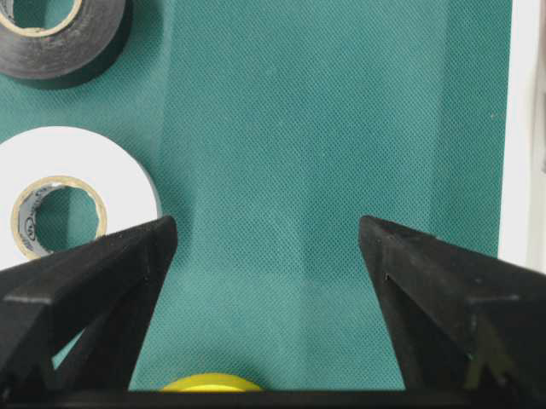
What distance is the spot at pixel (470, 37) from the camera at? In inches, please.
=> 9.7 inches.
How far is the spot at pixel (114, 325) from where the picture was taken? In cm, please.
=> 12.6 centimeters.
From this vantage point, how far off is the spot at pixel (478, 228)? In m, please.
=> 0.246 meters.
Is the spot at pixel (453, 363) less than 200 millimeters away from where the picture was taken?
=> Yes.
